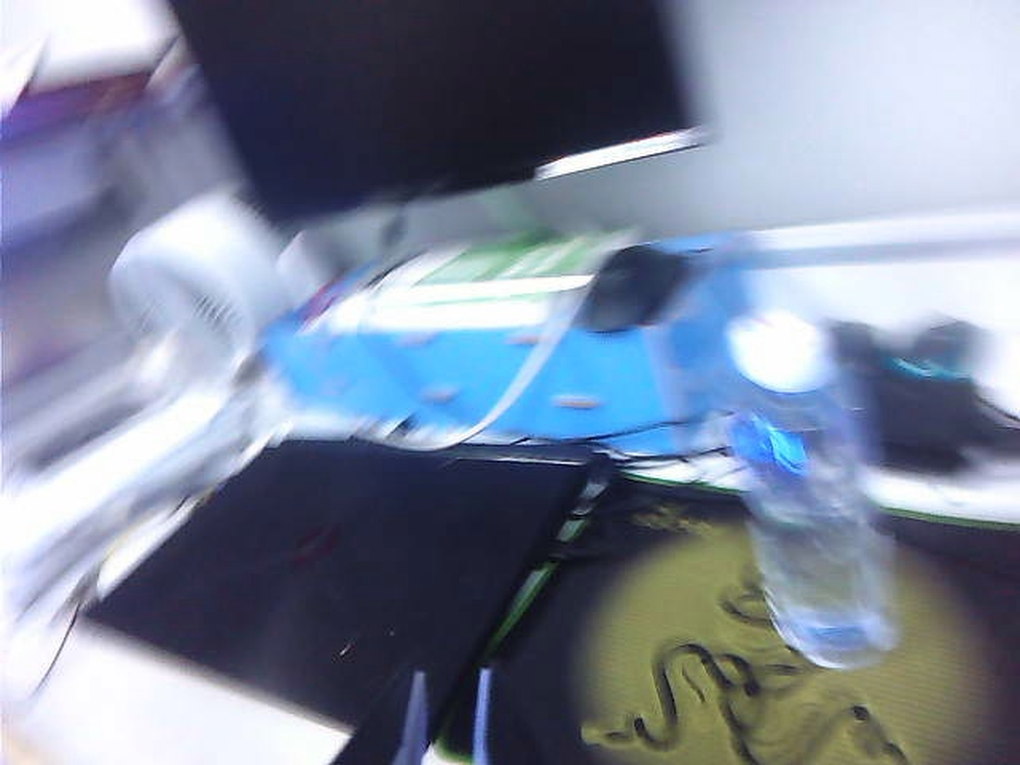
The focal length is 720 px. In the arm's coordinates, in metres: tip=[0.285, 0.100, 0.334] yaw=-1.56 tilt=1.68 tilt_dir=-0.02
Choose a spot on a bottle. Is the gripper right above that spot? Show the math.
Bottle: at (813, 510)
Spot straight below the gripper: below the picture
Offset right in the picture ≈ 0.102 m
Offset up in the picture ≈ 0.207 m
Picture right, in the arm's axes = (cos(yaw), sin(yaw)) = (cos(-1.56), sin(-1.56)) = (0.011, -1.000)
Picture up, in the arm's axes = (-sin(yaw), cos(yaw)) = (1.000, 0.011)
Move = offset right × picture right + offset up × picture up = 0.102 × (0.011, -1.000) + 0.207 × (1.000, 0.011) = (0.208, -0.100) m
Target = tip + move = (0.285, 0.100) + (0.208, -0.100) = (0.493, 0.000) m
Distance to move = √(0.208² + (-0.100)²) = 0.231 m
Lined up (within 0.02 m)? 0.231 ≥ 0.02, so no
